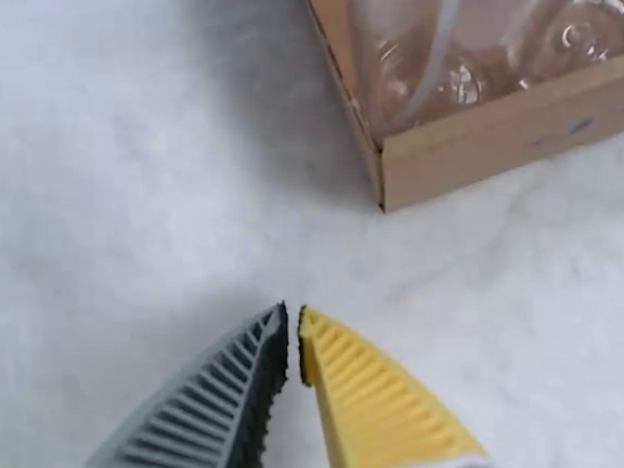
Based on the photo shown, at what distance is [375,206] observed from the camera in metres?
0.184

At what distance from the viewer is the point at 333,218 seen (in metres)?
0.185

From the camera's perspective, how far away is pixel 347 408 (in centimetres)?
9.6

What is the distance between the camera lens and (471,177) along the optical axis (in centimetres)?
17.2

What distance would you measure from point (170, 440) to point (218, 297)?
9.8 centimetres

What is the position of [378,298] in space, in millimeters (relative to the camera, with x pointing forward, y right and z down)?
(177, 24, 23)

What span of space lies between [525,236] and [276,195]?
0.302 ft

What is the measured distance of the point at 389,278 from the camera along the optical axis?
178 mm

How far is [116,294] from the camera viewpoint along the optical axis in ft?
0.616

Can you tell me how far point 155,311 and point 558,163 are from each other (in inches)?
6.18

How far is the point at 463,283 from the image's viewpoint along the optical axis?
17.3 centimetres

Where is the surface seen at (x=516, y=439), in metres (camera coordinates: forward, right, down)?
(0.162, 0.067, 0.068)

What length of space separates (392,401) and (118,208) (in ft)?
0.464

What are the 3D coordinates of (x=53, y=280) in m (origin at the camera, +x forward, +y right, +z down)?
(0.191, -0.099, 0.018)

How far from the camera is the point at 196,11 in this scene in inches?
8.10

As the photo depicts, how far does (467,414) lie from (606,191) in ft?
0.301

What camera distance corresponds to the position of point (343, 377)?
0.106 m

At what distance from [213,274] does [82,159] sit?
0.239ft
